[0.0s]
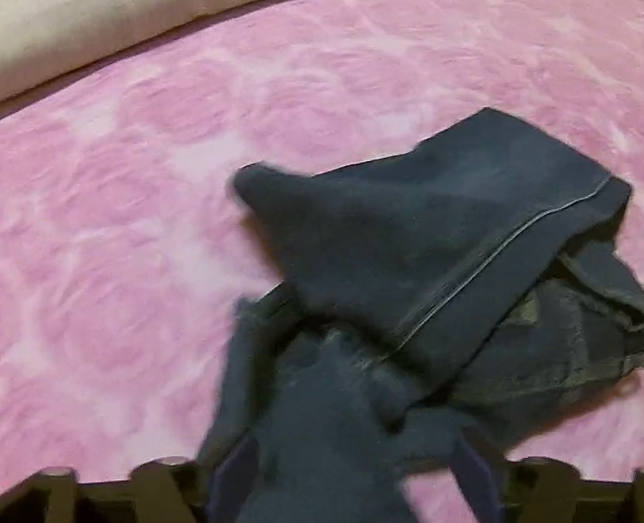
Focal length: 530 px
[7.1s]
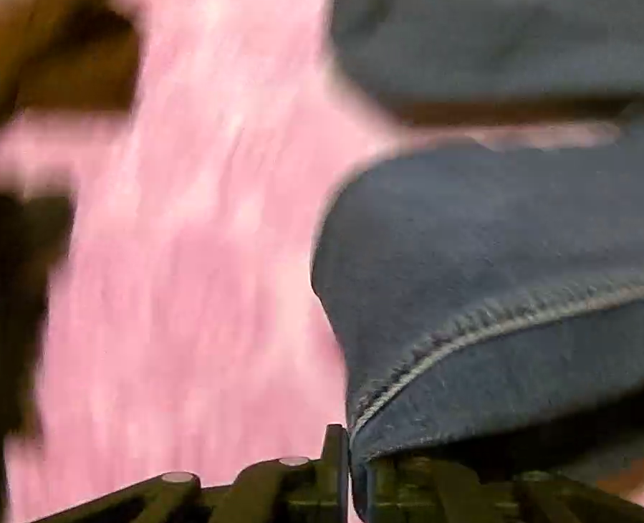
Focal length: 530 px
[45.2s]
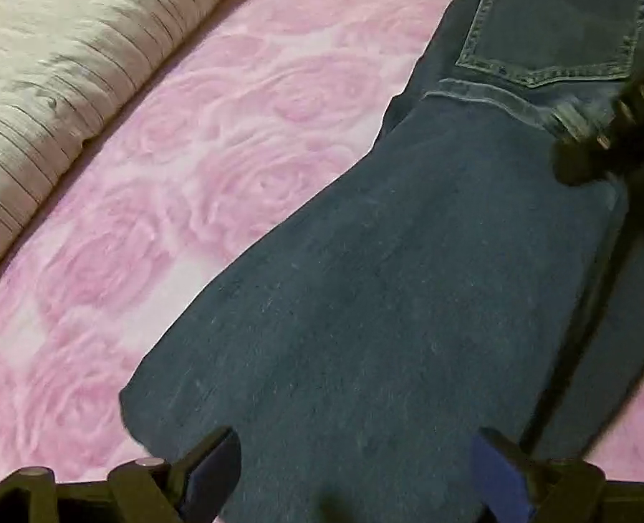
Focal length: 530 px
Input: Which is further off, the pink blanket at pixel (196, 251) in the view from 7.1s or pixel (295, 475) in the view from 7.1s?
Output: The pink blanket at pixel (196, 251) in the view from 7.1s.
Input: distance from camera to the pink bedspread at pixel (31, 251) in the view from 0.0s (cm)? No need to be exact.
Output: 42 centimeters.
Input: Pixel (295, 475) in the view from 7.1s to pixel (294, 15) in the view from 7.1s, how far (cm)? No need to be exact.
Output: 45 centimeters.
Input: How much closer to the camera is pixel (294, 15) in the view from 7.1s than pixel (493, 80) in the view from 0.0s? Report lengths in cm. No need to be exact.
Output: 13 centimeters.
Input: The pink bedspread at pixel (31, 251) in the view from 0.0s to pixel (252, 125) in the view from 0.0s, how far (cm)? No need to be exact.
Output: 24 centimeters.
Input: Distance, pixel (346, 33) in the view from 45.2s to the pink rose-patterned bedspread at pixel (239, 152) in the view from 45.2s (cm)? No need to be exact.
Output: 16 centimeters.
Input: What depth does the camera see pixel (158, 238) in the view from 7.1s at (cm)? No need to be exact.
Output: 39 centimeters.
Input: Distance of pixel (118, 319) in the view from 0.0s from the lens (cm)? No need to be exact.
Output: 39 centimeters.
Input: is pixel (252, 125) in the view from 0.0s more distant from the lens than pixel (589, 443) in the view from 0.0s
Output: Yes.
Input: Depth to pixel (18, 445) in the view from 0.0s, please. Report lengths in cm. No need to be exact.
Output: 33 centimeters.
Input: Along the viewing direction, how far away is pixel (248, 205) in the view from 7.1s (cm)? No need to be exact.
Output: 38 centimeters.
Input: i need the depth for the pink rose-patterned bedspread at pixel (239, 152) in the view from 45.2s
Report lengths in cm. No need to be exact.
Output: 41 centimeters.
